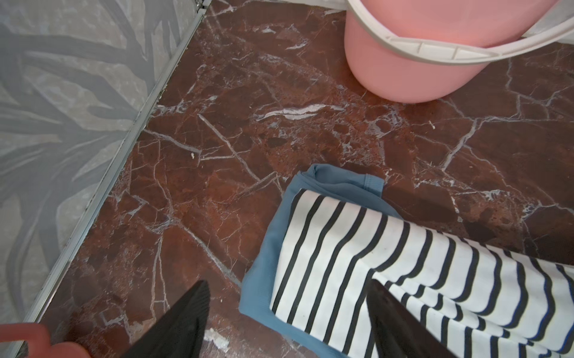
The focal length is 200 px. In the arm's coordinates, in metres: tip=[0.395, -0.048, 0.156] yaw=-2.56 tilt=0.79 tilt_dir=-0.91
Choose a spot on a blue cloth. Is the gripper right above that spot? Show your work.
Blue cloth: at (329, 180)
Where the gripper would land: (295, 269)
Gap right in the image ~ 0.042 m
Gap up in the image ~ 0.090 m
Image right, in the arm's axes = (cos(yaw), sin(yaw)) = (cos(-2.56), sin(-2.56)) = (-0.836, -0.549)
Image up, in the arm's axes = (-sin(yaw), cos(yaw)) = (0.549, -0.836)
Move = gap right * image right + gap up * image up = 0.042 * (-0.836, -0.549) + 0.090 * (0.549, -0.836) = (0.014, -0.098) m
Target = tip + move = (0.395, -0.048) + (0.014, -0.098) = (0.409, -0.146) m
Length of the move = sqrt(0.014**2 + (-0.098)**2) = 0.099 m
Lined up (within 0.02 m)? 0.099 >= 0.02, so no
